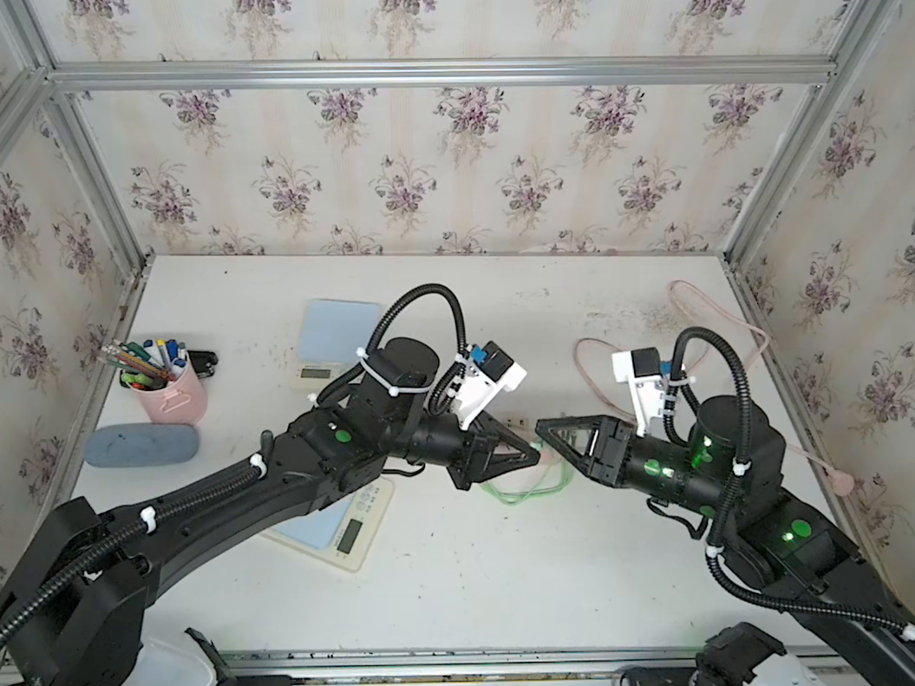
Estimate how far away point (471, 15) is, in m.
0.936
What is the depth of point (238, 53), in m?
0.959
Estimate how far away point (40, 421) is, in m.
0.961
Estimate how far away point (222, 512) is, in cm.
48.4
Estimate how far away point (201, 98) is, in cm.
101.2
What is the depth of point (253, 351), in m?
1.078
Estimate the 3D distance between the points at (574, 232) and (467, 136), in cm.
30.8
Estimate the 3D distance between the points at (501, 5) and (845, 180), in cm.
59.8
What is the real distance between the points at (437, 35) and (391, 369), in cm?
60.2
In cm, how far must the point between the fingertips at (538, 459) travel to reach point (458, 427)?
11.0
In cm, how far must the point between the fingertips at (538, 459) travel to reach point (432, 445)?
13.5
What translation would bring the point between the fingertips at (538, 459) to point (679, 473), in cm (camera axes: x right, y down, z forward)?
11.3, -1.1, -10.9
